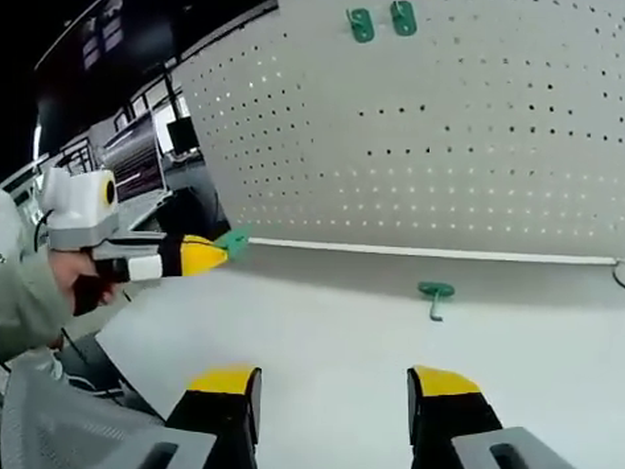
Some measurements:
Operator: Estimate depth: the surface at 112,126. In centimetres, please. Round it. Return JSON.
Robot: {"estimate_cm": 349}
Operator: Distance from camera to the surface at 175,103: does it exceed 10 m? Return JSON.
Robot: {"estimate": false}
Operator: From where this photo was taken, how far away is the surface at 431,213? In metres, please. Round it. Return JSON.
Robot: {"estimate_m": 0.34}
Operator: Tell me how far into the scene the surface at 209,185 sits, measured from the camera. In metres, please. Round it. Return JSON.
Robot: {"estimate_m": 2.61}
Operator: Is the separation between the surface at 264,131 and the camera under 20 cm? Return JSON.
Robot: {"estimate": false}
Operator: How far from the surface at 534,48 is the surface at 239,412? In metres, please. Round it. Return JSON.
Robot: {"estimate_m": 0.37}
